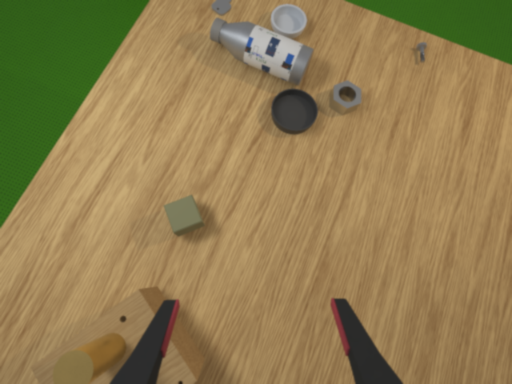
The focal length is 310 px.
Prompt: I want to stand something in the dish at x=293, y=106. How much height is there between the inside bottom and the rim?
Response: 12 millimeters.

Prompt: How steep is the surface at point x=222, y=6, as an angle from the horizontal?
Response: 1 degree.

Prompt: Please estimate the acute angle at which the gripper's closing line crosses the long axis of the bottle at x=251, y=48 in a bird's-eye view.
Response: 24 degrees.

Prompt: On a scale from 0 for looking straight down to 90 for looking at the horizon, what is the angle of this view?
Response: 16 degrees.

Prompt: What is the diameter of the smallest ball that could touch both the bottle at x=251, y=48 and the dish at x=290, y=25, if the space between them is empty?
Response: 23 millimeters.

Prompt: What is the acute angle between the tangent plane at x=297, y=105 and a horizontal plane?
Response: 0 degrees.

